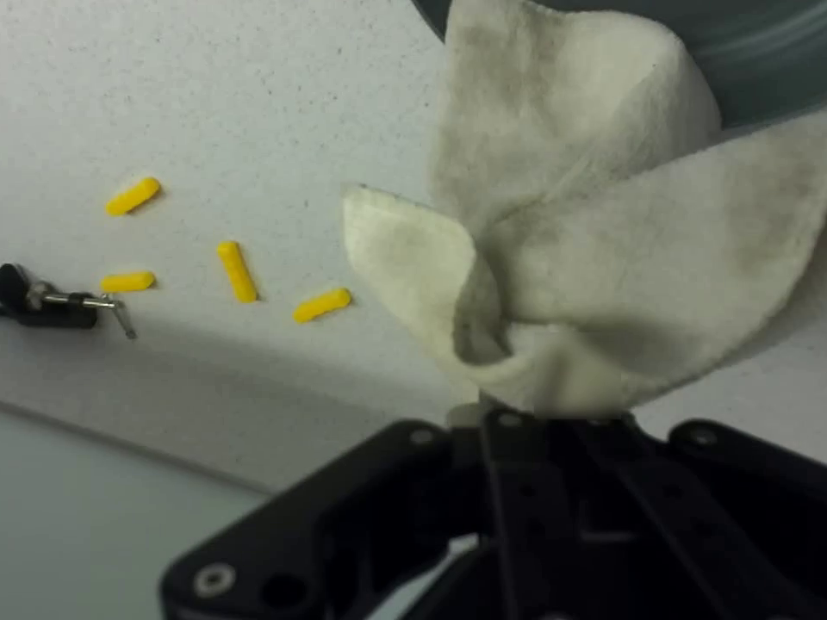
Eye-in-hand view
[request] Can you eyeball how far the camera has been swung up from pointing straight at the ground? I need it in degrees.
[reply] 43
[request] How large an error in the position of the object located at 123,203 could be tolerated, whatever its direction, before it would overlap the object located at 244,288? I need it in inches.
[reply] 2.3
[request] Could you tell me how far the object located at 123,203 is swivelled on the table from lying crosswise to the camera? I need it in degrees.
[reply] 30
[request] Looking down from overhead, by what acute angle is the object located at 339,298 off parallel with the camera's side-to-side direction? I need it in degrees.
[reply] 34
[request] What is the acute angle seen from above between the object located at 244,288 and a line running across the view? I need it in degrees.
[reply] 76
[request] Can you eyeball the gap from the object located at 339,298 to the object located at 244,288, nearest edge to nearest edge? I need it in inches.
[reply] 1.3
